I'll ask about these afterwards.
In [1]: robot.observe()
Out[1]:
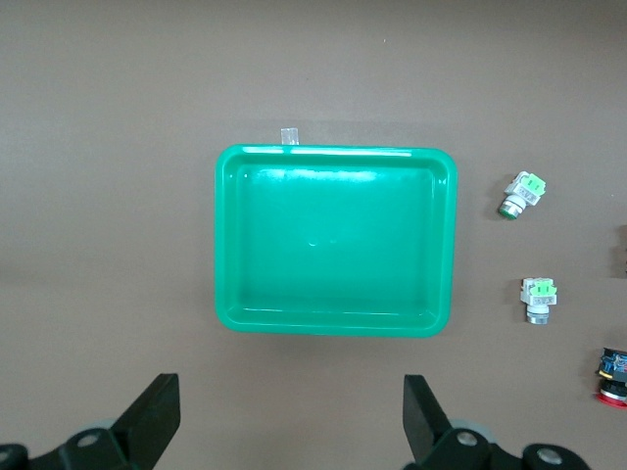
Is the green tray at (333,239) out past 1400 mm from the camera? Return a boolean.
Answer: false
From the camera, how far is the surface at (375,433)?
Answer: 584 mm
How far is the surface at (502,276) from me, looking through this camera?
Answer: 556 mm
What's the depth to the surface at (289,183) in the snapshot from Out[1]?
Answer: 548 mm
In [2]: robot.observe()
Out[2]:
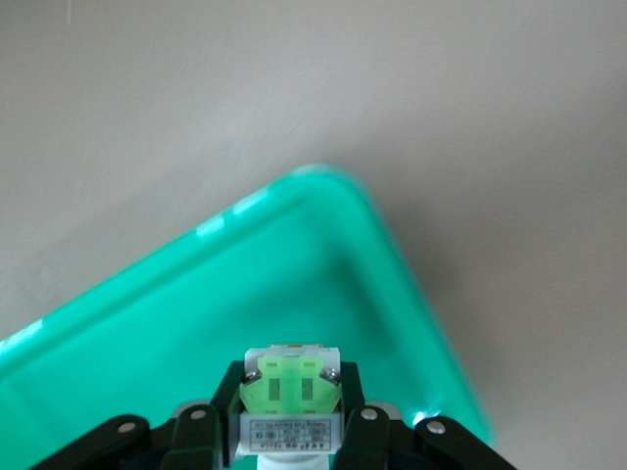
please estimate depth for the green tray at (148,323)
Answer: 277 mm
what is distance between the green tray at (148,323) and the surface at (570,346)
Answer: 323 mm
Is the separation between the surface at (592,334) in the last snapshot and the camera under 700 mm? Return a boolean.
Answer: true
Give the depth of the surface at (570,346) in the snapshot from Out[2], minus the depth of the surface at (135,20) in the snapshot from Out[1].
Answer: -241 mm
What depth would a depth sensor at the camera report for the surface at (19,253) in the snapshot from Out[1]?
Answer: 572 mm
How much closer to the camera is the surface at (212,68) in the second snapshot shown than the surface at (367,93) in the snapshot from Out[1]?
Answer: 293 mm
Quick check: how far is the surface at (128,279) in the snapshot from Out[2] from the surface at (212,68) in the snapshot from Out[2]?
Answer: 148 mm
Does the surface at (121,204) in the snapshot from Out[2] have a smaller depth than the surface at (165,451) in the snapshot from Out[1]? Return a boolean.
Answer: true
